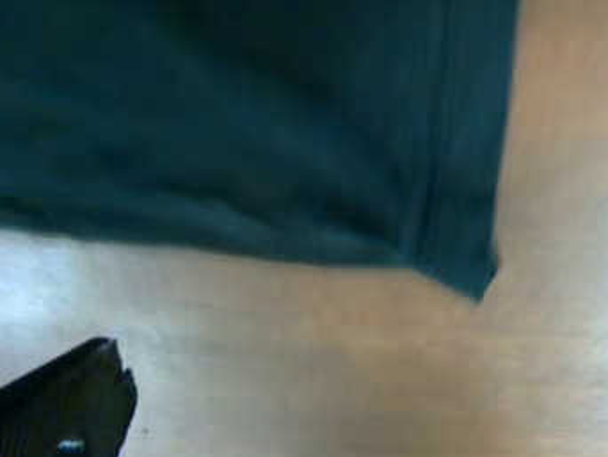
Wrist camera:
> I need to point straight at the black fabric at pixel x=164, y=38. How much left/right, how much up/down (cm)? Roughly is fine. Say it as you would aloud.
eight centimetres left, two centimetres up
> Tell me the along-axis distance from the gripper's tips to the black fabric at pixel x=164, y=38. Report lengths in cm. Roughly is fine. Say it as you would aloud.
fourteen centimetres
